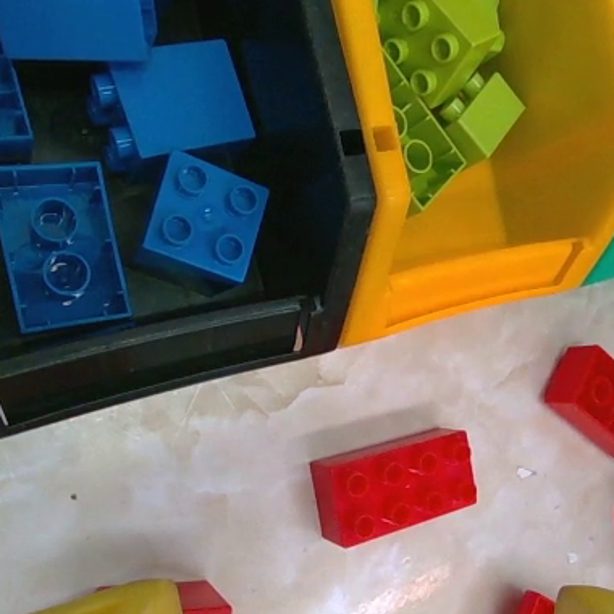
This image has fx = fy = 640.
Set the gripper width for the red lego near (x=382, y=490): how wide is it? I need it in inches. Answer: 1.3 inches, roughly.
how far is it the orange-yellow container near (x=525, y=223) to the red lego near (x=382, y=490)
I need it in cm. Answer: Looks like 13.5 centimeters.
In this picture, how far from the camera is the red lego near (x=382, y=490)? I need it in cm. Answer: About 24.5 centimeters.
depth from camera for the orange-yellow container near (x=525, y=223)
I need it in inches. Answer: It's about 11.1 inches away.
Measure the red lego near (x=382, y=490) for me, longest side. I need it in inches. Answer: Around 2.6 inches long.
